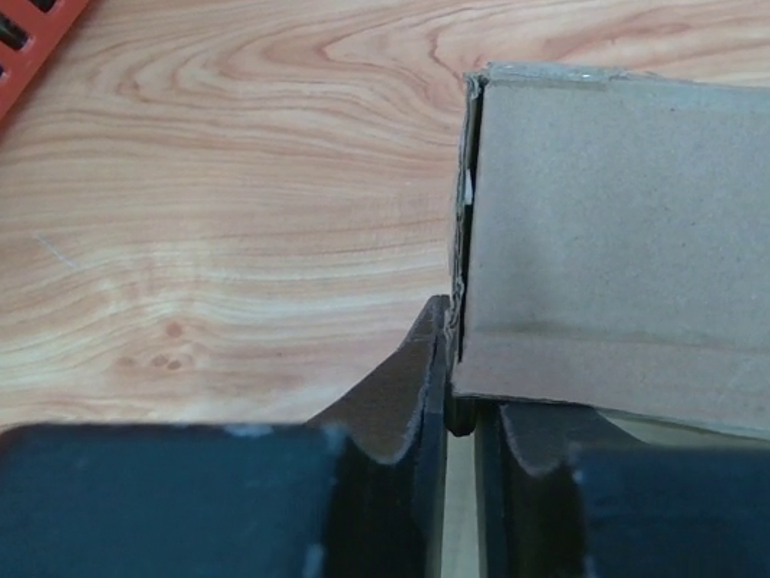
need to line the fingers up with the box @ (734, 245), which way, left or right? Pretty sure it's right.
